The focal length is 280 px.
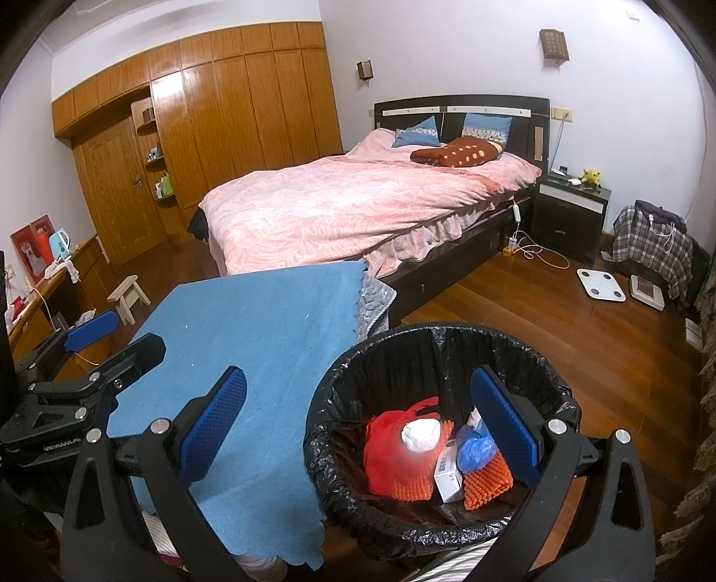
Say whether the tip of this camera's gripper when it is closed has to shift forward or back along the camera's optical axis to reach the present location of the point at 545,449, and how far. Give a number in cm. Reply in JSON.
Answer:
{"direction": "back", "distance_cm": 6.9}

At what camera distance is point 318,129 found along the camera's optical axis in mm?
3137

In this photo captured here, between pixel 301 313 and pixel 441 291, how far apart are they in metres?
0.926

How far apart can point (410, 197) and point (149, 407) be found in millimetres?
1079

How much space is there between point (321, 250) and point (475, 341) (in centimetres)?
59.6

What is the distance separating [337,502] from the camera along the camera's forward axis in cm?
21.4

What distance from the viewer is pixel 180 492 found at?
4.3 cm

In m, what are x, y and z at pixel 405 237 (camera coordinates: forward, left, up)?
(1.045, -0.180, 0.220)

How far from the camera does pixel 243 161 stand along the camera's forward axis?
2780 millimetres

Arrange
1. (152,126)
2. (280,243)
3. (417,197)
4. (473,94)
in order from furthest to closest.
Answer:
(152,126) > (473,94) > (417,197) > (280,243)

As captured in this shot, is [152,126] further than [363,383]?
Yes

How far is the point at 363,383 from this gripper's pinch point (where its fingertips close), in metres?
0.284

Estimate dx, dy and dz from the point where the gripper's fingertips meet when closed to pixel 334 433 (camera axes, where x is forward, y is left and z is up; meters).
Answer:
(0.170, 0.030, -0.131)

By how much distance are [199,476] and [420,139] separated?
243.8 cm

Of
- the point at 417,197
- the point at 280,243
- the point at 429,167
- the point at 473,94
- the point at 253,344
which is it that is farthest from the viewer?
the point at 473,94

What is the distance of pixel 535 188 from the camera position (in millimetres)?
1407

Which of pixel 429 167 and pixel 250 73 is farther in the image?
pixel 250 73

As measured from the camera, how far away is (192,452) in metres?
0.065

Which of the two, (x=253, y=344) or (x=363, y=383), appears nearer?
(x=363, y=383)

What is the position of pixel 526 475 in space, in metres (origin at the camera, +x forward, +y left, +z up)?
(0.060, -0.052, -0.057)

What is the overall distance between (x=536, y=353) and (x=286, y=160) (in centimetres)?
350.0

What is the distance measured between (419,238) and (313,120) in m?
2.948

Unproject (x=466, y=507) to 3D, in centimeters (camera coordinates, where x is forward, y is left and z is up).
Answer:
(24.2, -13.2, -26.2)

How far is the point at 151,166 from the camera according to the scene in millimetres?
2274

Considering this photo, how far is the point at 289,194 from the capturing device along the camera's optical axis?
1.251 meters

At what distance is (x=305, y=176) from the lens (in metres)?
1.623

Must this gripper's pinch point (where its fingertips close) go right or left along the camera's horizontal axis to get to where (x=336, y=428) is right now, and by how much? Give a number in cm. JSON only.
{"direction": "left", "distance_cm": 2.8}
